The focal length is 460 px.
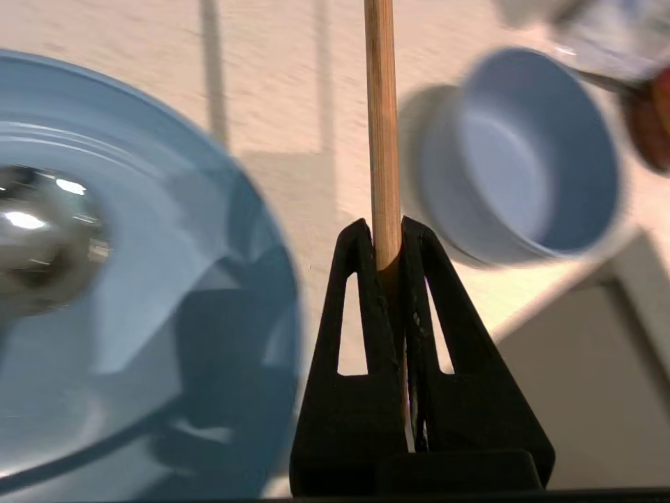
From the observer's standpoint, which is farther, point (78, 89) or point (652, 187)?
point (652, 187)

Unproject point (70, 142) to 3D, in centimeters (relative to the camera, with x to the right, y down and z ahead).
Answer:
(-11.2, -4.6, 19.7)

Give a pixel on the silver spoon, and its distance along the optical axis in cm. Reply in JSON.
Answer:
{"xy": [14, 233], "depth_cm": 17.9}

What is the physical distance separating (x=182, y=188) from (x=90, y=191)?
36 millimetres

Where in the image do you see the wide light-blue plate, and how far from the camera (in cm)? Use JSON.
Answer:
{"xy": [188, 230], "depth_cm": 20.7}

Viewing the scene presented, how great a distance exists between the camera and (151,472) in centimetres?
18.3

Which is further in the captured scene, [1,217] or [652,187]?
[652,187]

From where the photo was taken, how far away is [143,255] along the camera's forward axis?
0.20 m

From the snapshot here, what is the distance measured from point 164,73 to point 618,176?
254 millimetres

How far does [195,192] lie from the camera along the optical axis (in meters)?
0.21

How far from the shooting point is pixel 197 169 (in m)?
0.21

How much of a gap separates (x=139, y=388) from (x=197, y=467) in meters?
0.04

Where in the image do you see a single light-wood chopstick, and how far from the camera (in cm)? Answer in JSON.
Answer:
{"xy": [381, 126], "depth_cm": 12.3}

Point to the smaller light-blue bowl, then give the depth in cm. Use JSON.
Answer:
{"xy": [523, 161], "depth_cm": 29.6}

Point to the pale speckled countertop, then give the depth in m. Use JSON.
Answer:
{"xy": [272, 77], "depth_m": 0.258}

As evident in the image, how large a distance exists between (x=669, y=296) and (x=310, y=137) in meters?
0.32

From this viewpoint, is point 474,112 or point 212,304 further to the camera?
point 474,112

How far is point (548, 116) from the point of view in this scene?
0.28 meters

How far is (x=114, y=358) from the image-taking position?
18.6 cm

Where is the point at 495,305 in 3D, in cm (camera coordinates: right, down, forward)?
(9.9, 3.3, 27.9)

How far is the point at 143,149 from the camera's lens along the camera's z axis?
8.09 inches

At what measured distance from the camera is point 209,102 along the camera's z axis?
0.24m
